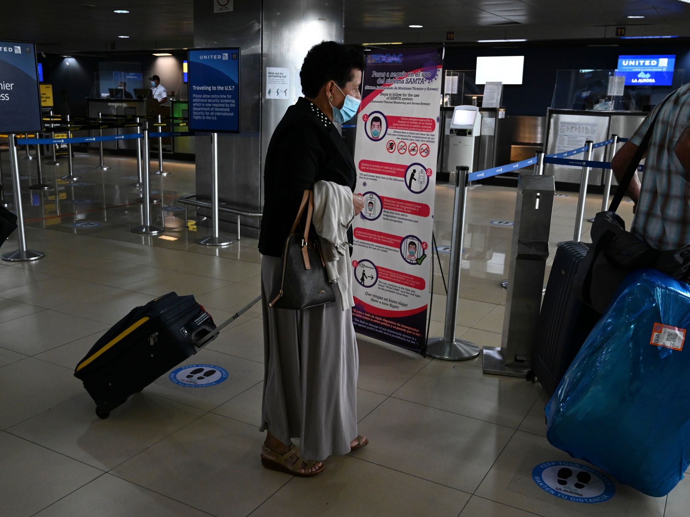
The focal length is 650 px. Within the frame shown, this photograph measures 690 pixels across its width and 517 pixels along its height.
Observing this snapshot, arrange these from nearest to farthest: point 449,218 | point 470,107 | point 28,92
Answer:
point 28,92 < point 449,218 < point 470,107

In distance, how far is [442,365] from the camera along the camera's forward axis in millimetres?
3800

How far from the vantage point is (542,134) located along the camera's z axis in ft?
45.4

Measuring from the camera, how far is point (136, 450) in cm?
271

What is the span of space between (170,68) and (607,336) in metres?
18.8

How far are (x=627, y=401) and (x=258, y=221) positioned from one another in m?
5.50

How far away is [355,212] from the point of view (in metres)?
2.45

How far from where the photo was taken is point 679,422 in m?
2.32

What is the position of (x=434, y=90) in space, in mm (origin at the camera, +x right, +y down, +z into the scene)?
(470, -891, 3457)

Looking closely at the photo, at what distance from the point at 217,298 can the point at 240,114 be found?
2.91 m

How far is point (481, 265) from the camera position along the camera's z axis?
6288 mm

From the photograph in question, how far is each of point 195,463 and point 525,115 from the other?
13.1m

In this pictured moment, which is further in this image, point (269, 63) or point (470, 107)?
point (470, 107)

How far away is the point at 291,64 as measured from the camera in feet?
22.9

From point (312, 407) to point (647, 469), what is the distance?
1236 millimetres

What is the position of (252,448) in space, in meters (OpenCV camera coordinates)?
(-0.41, 0.83, 2.79)

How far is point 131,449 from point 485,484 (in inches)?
58.3

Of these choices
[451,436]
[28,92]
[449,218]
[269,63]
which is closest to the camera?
[451,436]

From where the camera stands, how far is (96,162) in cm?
1468

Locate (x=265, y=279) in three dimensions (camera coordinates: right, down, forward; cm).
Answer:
(-30, 8, 246)

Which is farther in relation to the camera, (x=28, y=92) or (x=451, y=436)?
(x=28, y=92)

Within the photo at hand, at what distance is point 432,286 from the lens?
13.4 feet

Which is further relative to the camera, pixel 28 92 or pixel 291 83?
pixel 291 83
